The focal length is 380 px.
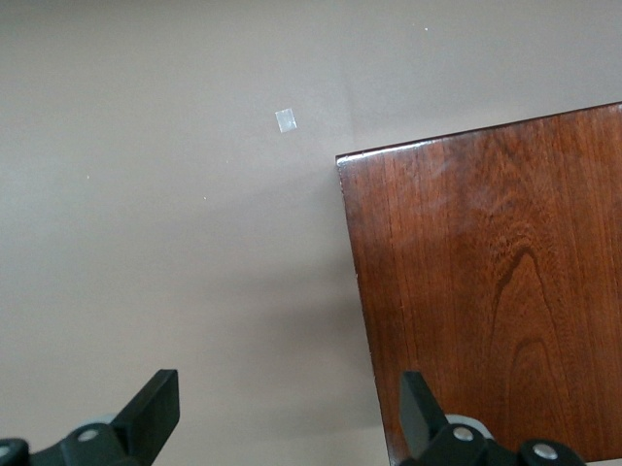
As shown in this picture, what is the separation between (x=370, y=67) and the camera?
20.64 inches

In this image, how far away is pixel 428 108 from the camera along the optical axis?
0.529 meters

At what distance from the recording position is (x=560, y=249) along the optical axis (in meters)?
0.343

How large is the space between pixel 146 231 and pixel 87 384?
0.283 metres

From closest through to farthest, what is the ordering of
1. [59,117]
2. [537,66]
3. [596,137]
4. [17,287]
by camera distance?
[596,137] < [537,66] < [59,117] < [17,287]

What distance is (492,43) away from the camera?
0.512 meters

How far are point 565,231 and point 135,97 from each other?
56.6cm

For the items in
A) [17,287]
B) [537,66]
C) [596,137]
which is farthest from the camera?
[17,287]

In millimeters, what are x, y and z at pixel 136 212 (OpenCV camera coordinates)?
(-270, -38, 571)

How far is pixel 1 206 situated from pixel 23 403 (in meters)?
0.331

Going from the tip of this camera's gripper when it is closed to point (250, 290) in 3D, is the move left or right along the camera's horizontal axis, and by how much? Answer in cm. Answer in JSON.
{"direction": "left", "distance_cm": 8.8}

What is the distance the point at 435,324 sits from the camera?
1.177 ft

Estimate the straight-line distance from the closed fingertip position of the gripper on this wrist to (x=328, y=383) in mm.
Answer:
466

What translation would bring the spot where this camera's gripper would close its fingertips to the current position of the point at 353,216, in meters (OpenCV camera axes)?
(0.046, -0.082, 0.183)

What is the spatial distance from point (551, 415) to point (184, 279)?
0.498 m

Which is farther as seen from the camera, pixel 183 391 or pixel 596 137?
pixel 183 391

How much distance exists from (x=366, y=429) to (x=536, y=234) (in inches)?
16.77

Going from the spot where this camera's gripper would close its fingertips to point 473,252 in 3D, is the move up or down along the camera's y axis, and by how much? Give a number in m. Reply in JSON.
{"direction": "up", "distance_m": 0.048}

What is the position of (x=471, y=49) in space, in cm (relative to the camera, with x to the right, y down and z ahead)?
(21.8, -25.8, 51.5)

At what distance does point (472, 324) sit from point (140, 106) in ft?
1.720

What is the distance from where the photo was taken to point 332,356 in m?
0.590

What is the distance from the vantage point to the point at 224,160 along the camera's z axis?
0.553 meters

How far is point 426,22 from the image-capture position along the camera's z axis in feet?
1.680

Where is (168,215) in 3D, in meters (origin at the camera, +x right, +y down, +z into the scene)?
(-0.220, -0.034, 0.569)

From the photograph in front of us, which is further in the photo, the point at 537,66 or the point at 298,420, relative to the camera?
the point at 298,420

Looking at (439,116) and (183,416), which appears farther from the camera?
(183,416)

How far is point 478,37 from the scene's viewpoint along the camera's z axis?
512 millimetres
